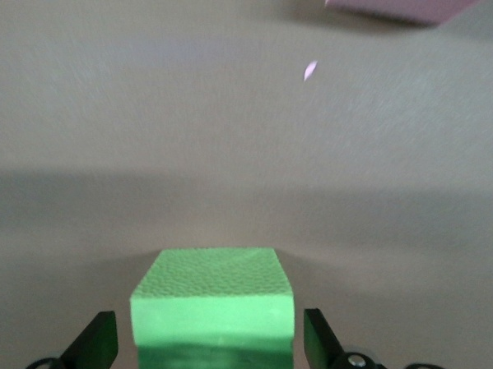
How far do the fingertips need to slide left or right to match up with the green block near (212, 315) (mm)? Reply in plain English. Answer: 3 millimeters right or so.
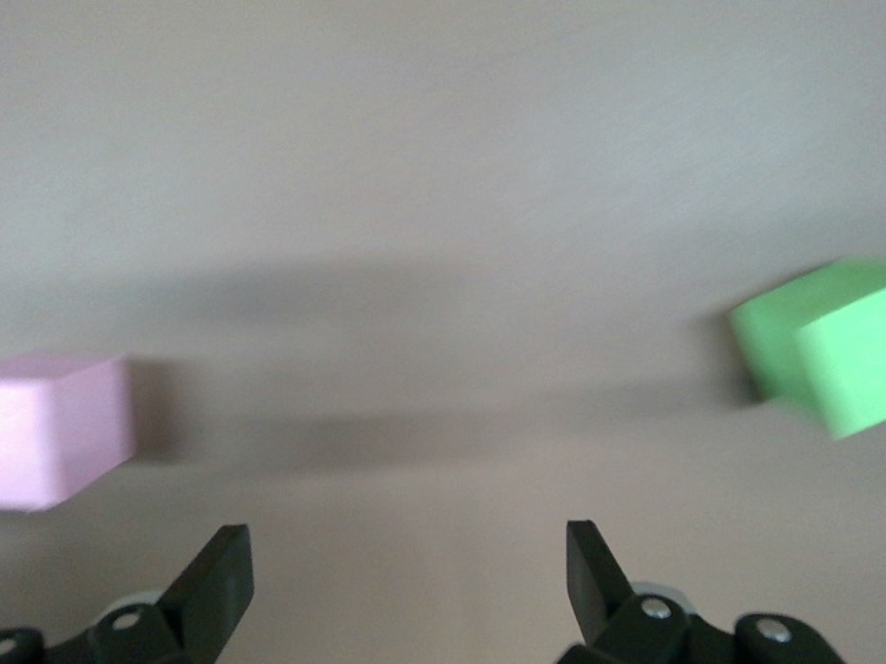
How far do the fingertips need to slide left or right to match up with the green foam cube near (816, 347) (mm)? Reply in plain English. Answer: 175 millimeters right or so.
